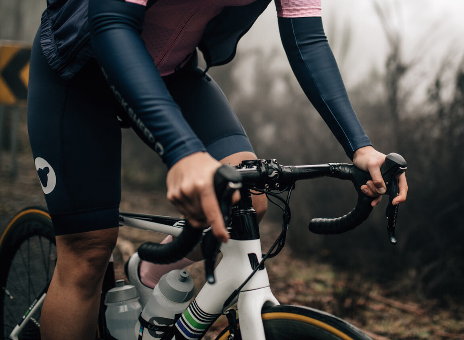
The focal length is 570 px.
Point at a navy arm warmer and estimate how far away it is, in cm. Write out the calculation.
Location: (321, 79)
Edge pixels: (291, 18), (352, 159)
Span in the image = √((352 - 291)² + (159 - 18)²) = 154 px
Actual span ≈ 30.3 cm
Depth = focal length · actual span / span in the image = 570 · 30.3 / 154 = 112.1 cm
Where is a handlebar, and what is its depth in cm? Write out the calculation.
Location: (280, 181)
Edge pixels: (139, 246), (405, 170)
Span in the image = √((405 - 139)² + (246 - 170)²) = 277 px
Actual span ≈ 46.2 cm
Depth = focal length · actual span / span in the image = 570 · 46.2 / 277 = 95.1 cm
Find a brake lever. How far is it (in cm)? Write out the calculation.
Location: (224, 201)
Edge pixels: (207, 280), (230, 166)
Span in the image = √((230 - 207)² + (280 - 166)²) = 116 px
Actual span ≈ 16.0 cm
Depth = focal length · actual span / span in the image = 570 · 16.0 / 116 = 78.6 cm
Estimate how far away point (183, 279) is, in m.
1.15
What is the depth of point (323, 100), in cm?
111.3
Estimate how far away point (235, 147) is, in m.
1.21
